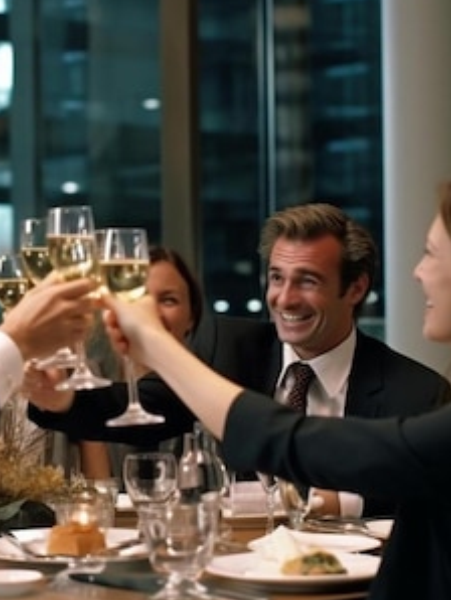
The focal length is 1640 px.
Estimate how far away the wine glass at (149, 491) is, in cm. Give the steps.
Edges: (142, 452), (142, 531)
True span ≈ 13.2 cm
Apparent span = 531 − 452 = 79 px
Distance = focal length × true span ÷ apparent span = 1640 × 13.2 ÷ 79 = 274.0 cm
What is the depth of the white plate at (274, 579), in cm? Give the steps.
Edges: (205, 571), (377, 573)
True span ≈ 27.5 cm
Apparent span = √((377 − 205)² + (573 − 571)²) = 172 px
Distance = focal length × true span ÷ apparent span = 1640 × 27.5 ÷ 172 = 262.2 cm
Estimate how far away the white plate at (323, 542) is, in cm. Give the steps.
Edges: (254, 540), (382, 544)
True span ≈ 22.3 cm
Apparent span = √((382 − 254)² + (544 − 540)²) = 128 px
Distance = focal length × true span ÷ apparent span = 1640 × 22.3 ÷ 128 = 285.7 cm
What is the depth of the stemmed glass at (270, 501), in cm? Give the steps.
Edges: (263, 473), (272, 530)
True span ≈ 11.1 cm
Apparent span = √((272 − 263)² + (530 − 473)²) = 58 px
Distance = focal length × true span ÷ apparent span = 1640 × 11.1 ÷ 58 = 313.9 cm
